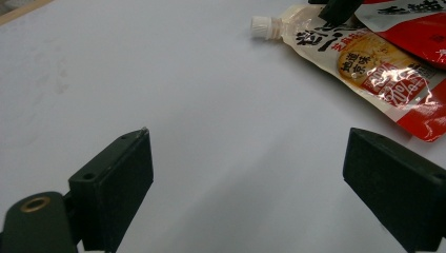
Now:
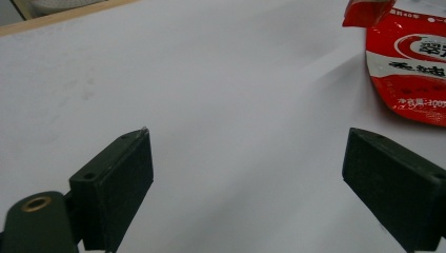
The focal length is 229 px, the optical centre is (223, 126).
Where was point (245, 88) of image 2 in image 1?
[227, 51]
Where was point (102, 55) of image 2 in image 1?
[72, 43]
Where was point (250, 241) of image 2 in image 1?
[249, 212]
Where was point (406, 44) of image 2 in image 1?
out of view
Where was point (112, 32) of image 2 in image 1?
[78, 17]
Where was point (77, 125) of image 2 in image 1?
[56, 122]
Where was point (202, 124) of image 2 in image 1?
[185, 99]
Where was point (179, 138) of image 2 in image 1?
[163, 117]
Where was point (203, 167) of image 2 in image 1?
[191, 143]
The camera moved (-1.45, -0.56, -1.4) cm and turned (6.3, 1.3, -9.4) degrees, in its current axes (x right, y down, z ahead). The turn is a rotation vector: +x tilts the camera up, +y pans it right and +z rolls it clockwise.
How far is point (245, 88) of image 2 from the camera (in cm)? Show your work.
Match in image 1: (227, 51)
Lens distortion: small
With the camera's turn undone = (227, 51) rotated by (-6.3, -1.3, 9.4) degrees = (232, 79)
Disparity in x = 232 - 245 = -13 px
Pixels from centre = 232 - 223 = 9 px
Depth = (focal length * move right - pixels from centre * move ahead) / disparity = (229 * (-1.45) - 9 * (-1.4)) / (-13) = (-332.05 - (-12.6)) / (-13) = -319.45 / (-13) = 24.6 cm
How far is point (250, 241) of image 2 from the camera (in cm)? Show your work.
Match in image 1: (249, 212)
Lens distortion: small
With the camera's turn undone = (249, 212) rotated by (-6.3, -1.3, 9.4) degrees = (228, 245)
Disparity in x = 228 - 250 = -22 px
Pixels from centre = 228 - 223 = 5 px
Depth = (focal length * move right - pixels from centre * move ahead) / disparity = (229 * (-1.45) - 5 * (-1.4)) / (-22) = (-332.05 - (-7)) / (-22) = -325.05 / (-22) = 14.8 cm
